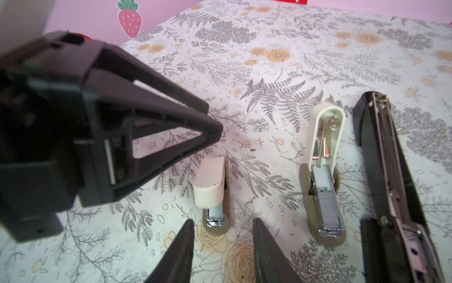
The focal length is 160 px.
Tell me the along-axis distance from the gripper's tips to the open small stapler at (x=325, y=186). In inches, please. around 1.9 inches
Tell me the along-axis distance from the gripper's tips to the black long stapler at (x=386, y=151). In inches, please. around 2.5 inches
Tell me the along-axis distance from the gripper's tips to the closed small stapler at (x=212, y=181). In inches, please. around 1.2 inches
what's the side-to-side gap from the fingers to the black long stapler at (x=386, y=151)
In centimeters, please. right by 15.5 centimeters
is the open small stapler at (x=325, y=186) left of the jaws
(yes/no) no
